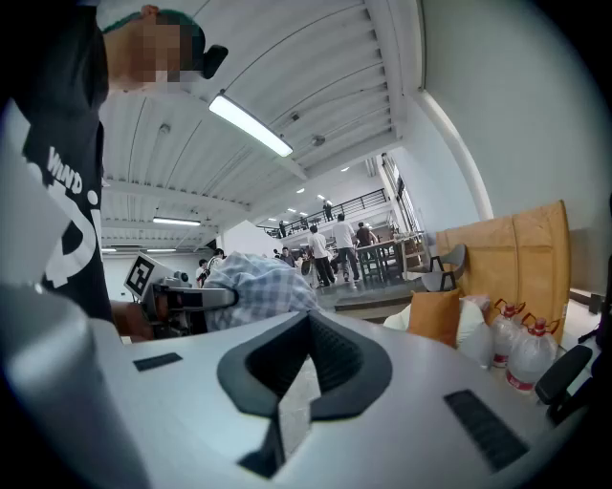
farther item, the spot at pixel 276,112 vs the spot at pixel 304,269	The spot at pixel 304,269
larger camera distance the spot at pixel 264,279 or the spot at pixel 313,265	The spot at pixel 313,265
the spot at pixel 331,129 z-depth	1.91 meters
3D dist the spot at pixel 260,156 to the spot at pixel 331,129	1.24 meters
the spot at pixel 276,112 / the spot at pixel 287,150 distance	0.53 meters
